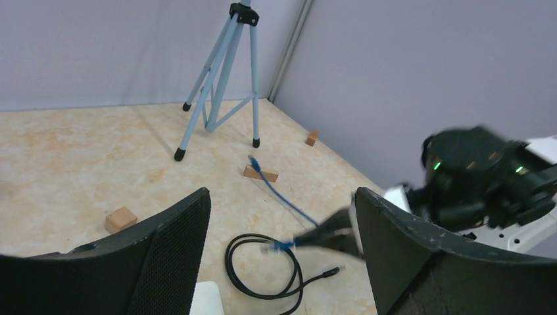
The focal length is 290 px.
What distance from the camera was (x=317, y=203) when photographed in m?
0.66

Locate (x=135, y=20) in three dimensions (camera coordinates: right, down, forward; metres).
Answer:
(-0.316, -0.303, 0.627)

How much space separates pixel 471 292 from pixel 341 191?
2.245 ft

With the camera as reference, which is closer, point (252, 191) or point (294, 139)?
point (252, 191)

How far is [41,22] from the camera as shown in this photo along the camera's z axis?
0.52 metres

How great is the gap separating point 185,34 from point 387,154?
652 mm

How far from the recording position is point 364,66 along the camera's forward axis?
84.4 centimetres

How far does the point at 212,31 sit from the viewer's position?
2.538ft

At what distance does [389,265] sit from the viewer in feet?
0.33

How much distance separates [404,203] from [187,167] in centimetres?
44.7

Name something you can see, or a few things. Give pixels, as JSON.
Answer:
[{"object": "black cable", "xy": [263, 276]}, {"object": "plug", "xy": [276, 246]}]

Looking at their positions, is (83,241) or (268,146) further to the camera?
(268,146)

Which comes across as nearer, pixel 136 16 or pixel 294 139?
pixel 136 16

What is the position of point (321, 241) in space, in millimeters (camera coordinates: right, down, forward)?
(51, 99, 336)

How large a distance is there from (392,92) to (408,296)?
2.645ft

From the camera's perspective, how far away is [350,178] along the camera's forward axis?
0.80 meters

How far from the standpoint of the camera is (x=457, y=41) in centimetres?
67.7

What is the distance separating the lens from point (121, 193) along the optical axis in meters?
0.48
